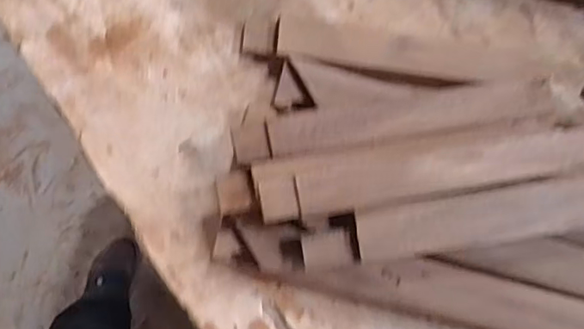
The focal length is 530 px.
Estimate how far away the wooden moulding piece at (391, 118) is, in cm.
48.6
